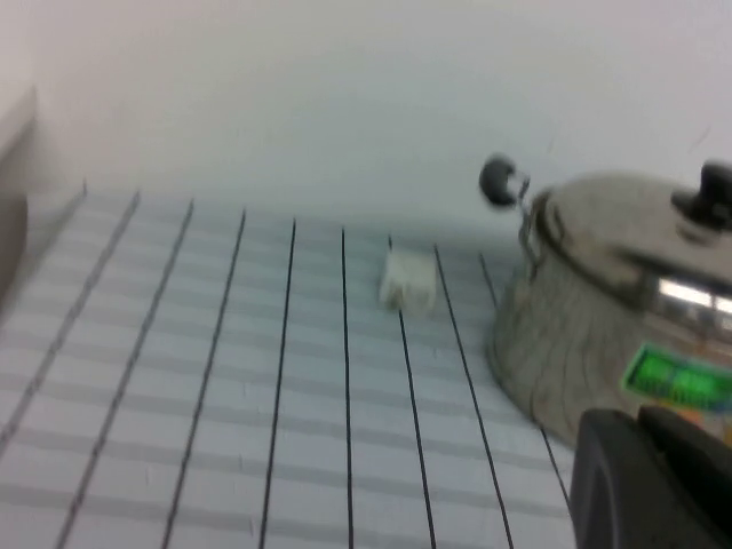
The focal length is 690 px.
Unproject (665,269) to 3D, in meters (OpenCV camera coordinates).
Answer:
(0.188, -0.009, 0.432)

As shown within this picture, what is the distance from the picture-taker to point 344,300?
0.601 m

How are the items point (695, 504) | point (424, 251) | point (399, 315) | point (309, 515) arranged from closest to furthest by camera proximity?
1. point (695, 504)
2. point (309, 515)
3. point (399, 315)
4. point (424, 251)

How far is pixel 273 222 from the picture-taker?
70.0 cm

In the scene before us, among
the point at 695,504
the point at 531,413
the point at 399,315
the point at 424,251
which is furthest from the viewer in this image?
the point at 424,251

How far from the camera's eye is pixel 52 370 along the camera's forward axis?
439mm

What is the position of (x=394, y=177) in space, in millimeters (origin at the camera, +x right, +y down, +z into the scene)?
(33, -107, 694)

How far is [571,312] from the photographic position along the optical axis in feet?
1.515

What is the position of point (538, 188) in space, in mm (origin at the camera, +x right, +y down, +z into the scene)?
(180, -98, 707)

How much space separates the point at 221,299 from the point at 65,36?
0.272 metres

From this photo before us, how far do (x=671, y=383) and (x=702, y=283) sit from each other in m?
0.067

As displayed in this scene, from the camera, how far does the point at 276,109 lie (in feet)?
2.127

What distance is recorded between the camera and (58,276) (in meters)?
0.529

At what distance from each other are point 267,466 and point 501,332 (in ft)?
0.711

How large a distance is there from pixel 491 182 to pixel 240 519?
33.5 centimetres

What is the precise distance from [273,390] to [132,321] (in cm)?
11.9

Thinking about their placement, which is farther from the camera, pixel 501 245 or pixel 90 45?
pixel 501 245

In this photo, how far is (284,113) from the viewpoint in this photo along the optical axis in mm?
651

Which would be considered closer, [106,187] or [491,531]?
[491,531]

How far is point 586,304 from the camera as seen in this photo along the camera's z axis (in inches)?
17.69

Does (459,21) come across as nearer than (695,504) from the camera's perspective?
No

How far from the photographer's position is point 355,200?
0.706 m

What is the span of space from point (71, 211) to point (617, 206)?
1.528ft
